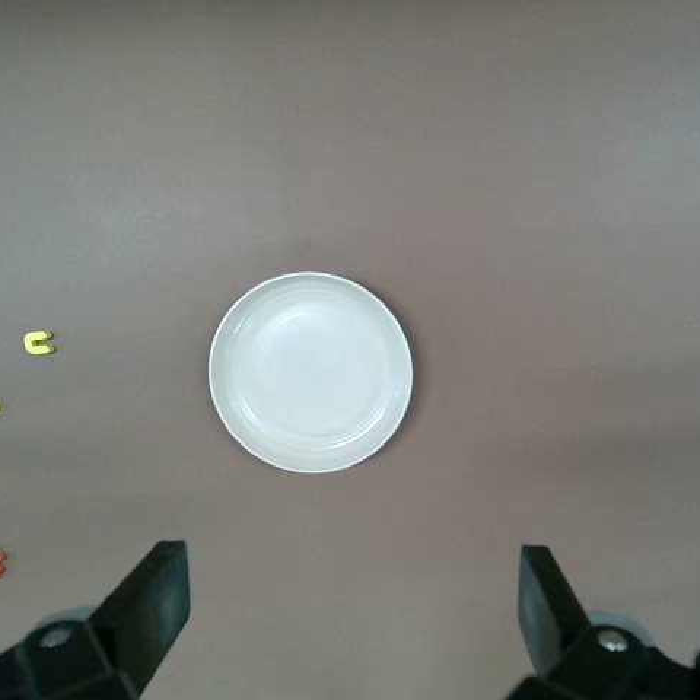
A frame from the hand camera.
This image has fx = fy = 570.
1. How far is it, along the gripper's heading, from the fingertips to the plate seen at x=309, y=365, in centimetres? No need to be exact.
41 cm
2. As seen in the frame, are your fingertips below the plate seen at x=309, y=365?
yes
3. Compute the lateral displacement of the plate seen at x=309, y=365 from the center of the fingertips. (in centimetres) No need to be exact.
7 cm left
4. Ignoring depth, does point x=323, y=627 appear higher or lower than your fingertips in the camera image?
lower
